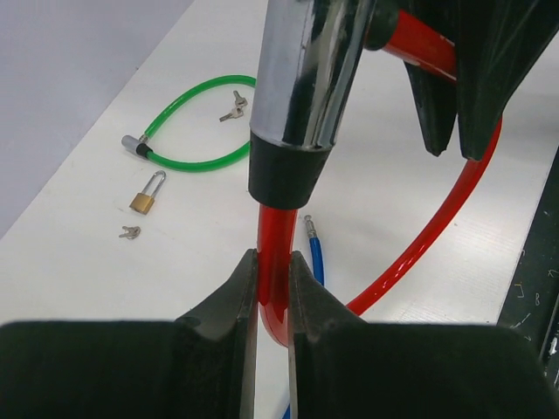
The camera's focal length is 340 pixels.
Estimate the distance between the camera and the point at column 204, row 94. Report lengths in cm. Round it. Spell it out.
Fifty-eight centimetres.
How far does the point at column 197, row 232 lie from the point of view of this shot (cm)? Round it. Spell it out.
Forty-seven centimetres.
Taking depth into account, what's the distance between the point at column 268, row 199 and the point at column 127, row 111 (cm)? Round it. Spell it out.
Sixty-two centimetres.
Of the point at column 170, row 170 and the point at column 236, row 280, is the latter farther from the camera?
No.
Could you estimate how far the point at column 127, row 111 is from the camera (cm)? Round it. Spell it out.
Sixty-two centimetres.
dist the point at column 241, row 145 to the point at column 204, row 94 (cm)? Round it. Spell it out.
Fourteen centimetres.
